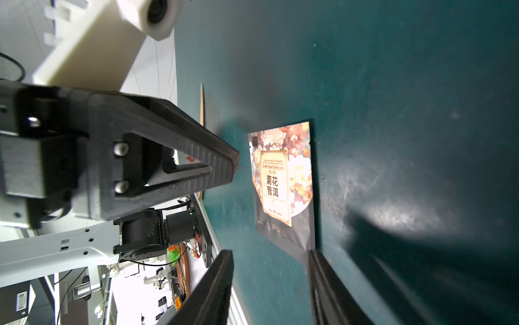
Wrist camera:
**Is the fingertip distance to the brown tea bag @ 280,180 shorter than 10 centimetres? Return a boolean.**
True

